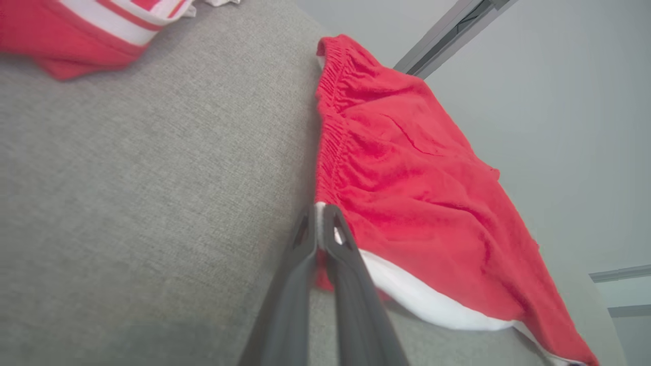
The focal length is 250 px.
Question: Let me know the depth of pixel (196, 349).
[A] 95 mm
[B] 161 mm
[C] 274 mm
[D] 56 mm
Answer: A

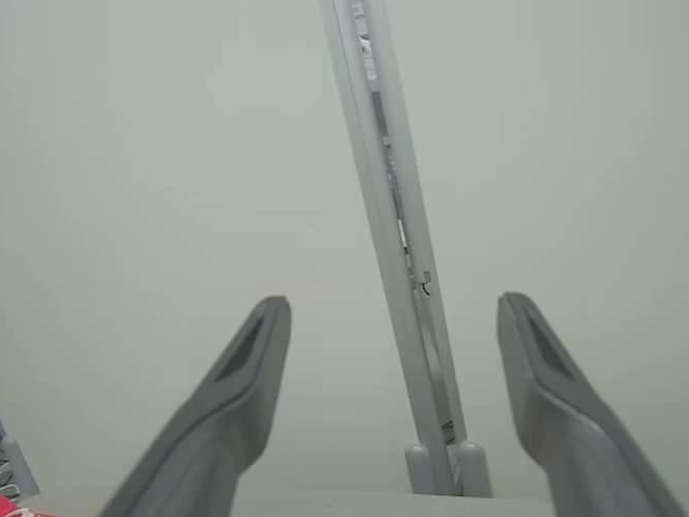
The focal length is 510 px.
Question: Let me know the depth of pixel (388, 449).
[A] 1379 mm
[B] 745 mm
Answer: B

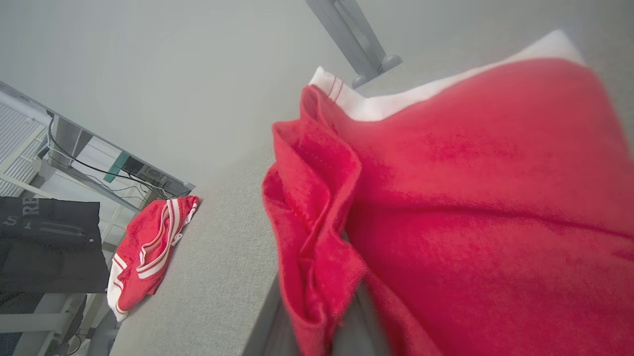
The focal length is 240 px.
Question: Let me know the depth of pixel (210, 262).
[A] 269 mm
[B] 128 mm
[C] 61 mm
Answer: A

